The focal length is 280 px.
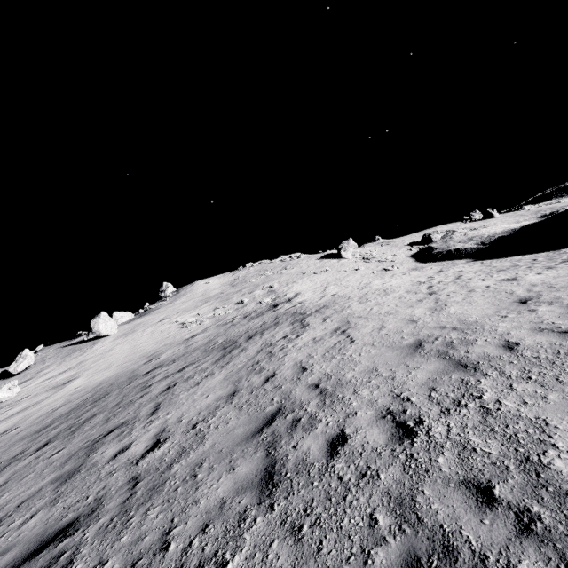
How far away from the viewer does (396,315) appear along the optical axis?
35.3 ft

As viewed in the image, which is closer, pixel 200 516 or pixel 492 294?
pixel 200 516

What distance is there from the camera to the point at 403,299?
44.8 ft

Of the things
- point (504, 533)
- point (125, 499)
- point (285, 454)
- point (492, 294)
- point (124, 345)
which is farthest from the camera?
point (124, 345)

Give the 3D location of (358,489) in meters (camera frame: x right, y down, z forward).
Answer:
(0.90, 2.51, 3.46)

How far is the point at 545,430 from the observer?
11.0 ft

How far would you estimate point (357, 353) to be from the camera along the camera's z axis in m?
8.06

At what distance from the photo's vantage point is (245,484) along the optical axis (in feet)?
14.1

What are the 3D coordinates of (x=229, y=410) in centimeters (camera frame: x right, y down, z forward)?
(-139, 321, 721)

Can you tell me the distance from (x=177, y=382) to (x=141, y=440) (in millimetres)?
3901

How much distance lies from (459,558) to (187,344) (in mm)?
18114

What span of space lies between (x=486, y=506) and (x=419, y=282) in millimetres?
17590

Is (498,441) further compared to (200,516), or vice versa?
(200,516)

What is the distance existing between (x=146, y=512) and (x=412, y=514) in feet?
13.3

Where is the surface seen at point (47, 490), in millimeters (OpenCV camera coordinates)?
(-5462, 4765, 6559)

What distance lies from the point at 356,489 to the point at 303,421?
6.70 feet

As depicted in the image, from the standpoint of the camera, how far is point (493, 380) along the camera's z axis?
4738mm

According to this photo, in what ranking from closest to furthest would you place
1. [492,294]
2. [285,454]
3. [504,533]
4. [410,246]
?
[504,533]
[285,454]
[492,294]
[410,246]

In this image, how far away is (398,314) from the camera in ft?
35.5

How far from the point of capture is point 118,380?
1493 cm

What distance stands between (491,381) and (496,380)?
79 mm

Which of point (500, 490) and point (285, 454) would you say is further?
point (285, 454)

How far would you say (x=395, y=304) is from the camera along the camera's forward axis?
42.0ft
